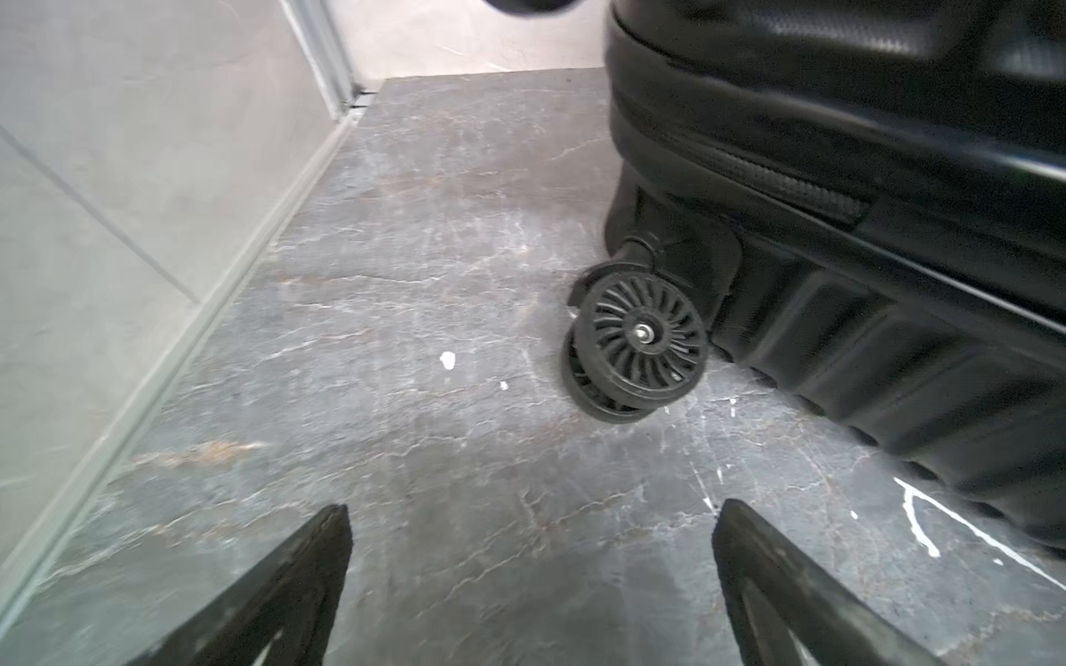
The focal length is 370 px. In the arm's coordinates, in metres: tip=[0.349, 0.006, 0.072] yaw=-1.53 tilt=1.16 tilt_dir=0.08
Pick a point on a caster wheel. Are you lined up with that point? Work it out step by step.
Caster wheel: pixel (640, 340)
Spot straight below the gripper: (544, 572)
Offset right in the image ~ 0.041 m
Offset up in the image ~ 0.061 m
Image right, in the arm's axes = (cos(yaw), sin(yaw)) = (cos(-1.53), sin(-1.53)) = (0.041, -0.999)
Image up, in the arm's axes = (-sin(yaw), cos(yaw)) = (0.999, 0.041)
Move = offset right * image right + offset up * image up = 0.041 * (0.041, -0.999) + 0.061 * (0.999, 0.041) = (0.063, -0.038) m
New position = tip + move = (0.349, 0.006) + (0.063, -0.038) = (0.412, -0.032) m
Length of the move = sqrt(0.063**2 + (-0.038)**2) = 0.074 m
Lined up (within 0.02 m)? 0.074 >= 0.02, so no
